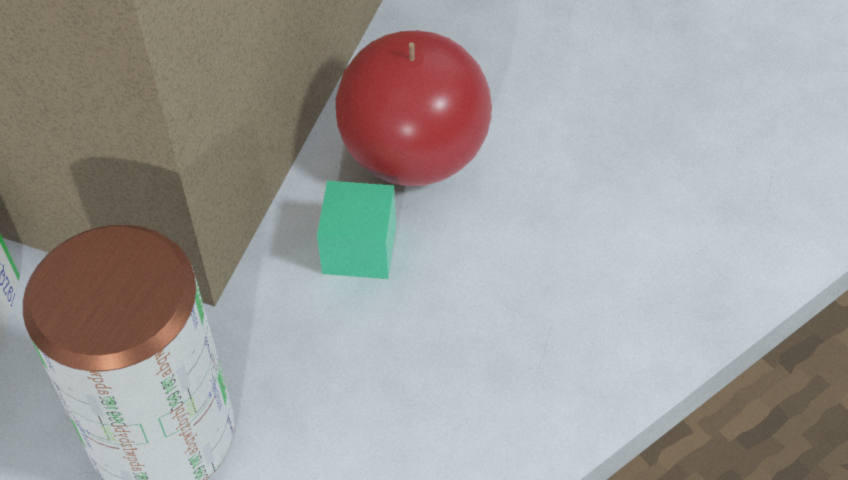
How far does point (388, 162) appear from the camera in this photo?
2.133 feet

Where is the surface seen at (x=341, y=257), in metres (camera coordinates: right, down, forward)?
(-0.040, 0.008, 0.647)

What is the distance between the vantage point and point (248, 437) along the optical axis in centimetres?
61.1

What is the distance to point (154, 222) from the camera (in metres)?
0.606

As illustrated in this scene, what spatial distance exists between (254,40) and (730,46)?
0.283 m

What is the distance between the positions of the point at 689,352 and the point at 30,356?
310 millimetres

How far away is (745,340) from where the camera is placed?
636 millimetres

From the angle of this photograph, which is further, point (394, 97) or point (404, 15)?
point (404, 15)

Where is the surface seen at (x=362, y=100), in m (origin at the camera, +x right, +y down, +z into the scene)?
(-0.029, -0.067, 0.644)

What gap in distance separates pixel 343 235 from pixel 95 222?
0.115 metres

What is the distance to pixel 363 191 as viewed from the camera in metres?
0.649

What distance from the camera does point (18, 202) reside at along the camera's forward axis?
2.098ft

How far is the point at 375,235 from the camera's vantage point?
0.634m

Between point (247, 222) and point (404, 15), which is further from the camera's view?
point (404, 15)

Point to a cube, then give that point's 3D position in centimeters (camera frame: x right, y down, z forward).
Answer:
[357, 229], at (-3.1, -0.5, 63.6)

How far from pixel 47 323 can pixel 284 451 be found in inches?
5.67

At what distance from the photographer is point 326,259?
25.58 inches
